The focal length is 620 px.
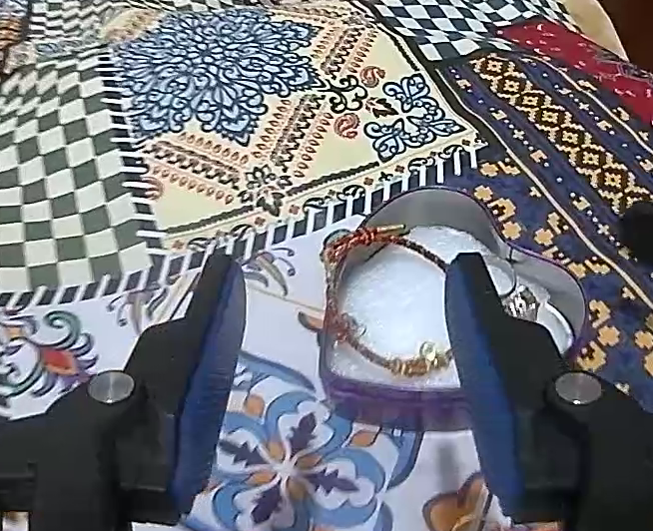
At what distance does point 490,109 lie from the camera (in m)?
0.33

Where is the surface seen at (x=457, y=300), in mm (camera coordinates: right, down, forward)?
(24, 7, 112)

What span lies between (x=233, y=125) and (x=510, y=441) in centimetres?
26.6

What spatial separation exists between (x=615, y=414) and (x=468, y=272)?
4.7 cm

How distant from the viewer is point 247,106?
0.32 m

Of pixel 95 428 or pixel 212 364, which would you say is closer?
pixel 95 428

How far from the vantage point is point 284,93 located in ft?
1.05

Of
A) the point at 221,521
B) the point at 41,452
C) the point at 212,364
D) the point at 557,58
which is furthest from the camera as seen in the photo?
the point at 557,58

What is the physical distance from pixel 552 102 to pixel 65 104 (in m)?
0.28

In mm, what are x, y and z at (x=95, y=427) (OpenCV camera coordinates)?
(-30, 23, 77)

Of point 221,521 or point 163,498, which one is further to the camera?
point 221,521

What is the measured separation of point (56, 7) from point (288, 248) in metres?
0.35

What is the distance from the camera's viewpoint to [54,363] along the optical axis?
0.747 ft

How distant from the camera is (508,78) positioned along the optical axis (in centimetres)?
34.1

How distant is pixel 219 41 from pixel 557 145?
205 millimetres

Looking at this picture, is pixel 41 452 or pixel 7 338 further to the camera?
pixel 7 338

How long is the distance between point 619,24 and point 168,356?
181.7 cm

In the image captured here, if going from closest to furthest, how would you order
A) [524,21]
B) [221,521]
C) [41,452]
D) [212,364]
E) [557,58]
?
1. [41,452]
2. [212,364]
3. [221,521]
4. [557,58]
5. [524,21]

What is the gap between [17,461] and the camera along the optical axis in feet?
0.23

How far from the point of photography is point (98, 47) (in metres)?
0.36

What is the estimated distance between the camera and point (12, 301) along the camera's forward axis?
24.3 centimetres

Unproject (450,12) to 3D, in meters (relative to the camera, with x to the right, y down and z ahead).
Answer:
(0.089, -0.178, 0.404)

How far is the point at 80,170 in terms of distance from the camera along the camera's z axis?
0.976 ft
